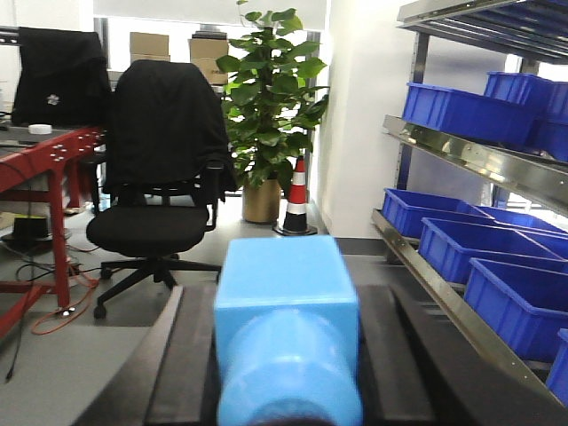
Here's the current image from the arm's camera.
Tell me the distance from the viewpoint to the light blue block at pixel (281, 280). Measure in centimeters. 9.0 centimeters
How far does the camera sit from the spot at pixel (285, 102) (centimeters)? 293.3 centimeters
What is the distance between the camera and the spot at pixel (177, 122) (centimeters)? 222.8 centimeters
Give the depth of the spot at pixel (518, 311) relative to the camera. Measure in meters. 1.347 meters
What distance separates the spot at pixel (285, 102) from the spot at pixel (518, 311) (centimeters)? 199.4 centimeters
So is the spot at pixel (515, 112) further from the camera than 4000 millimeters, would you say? No
